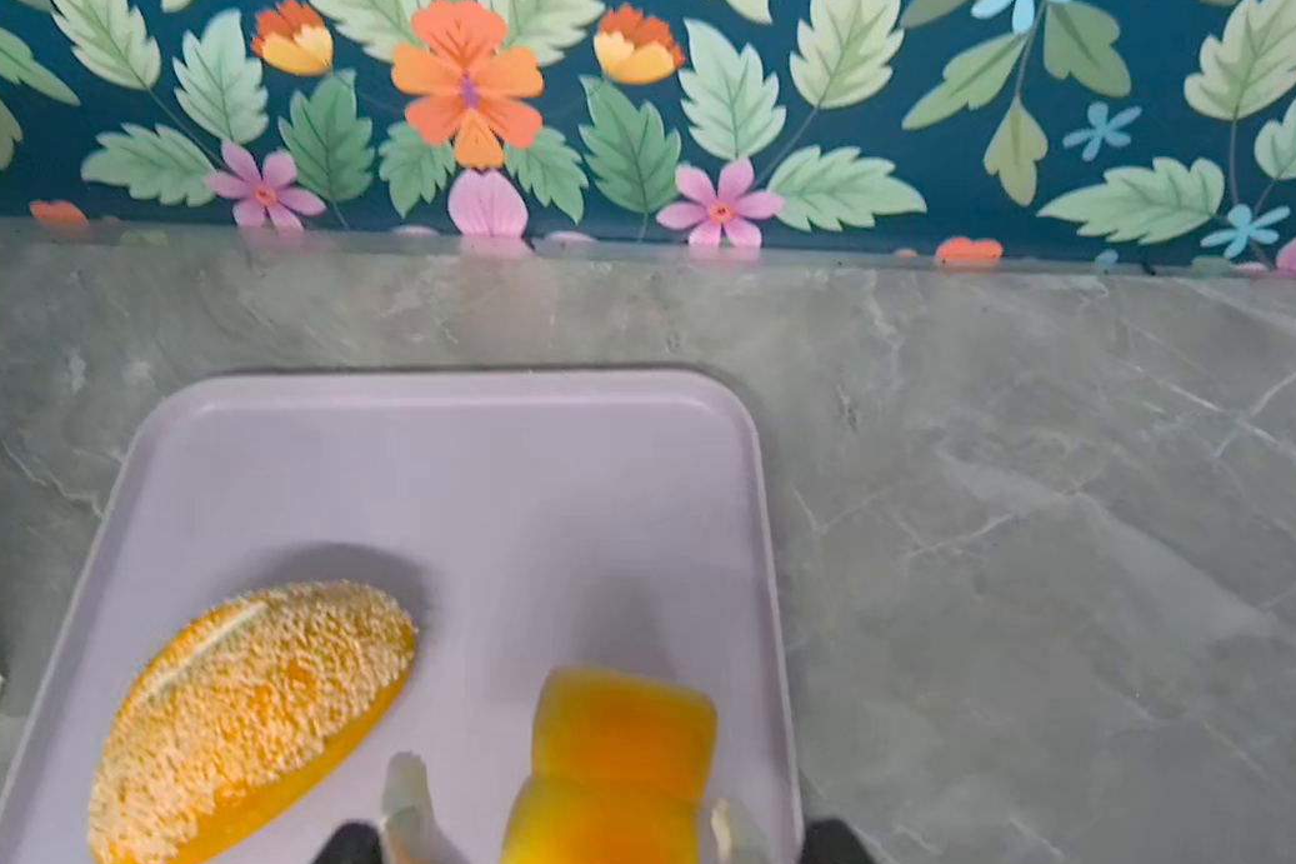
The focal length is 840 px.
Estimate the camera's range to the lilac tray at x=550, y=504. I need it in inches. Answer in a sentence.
The z-distance from the camera to the lilac tray at x=550, y=504 is 13.7 in.

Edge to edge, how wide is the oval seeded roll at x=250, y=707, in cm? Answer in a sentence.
From the image, the width of the oval seeded roll at x=250, y=707 is estimated at 6.3 cm.

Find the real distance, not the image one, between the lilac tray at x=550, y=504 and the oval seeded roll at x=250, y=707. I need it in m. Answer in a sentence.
From the lilac tray at x=550, y=504 to the oval seeded roll at x=250, y=707 it is 0.134 m.

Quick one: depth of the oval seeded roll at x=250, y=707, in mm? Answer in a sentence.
From the lens, the oval seeded roll at x=250, y=707 is about 257 mm away.

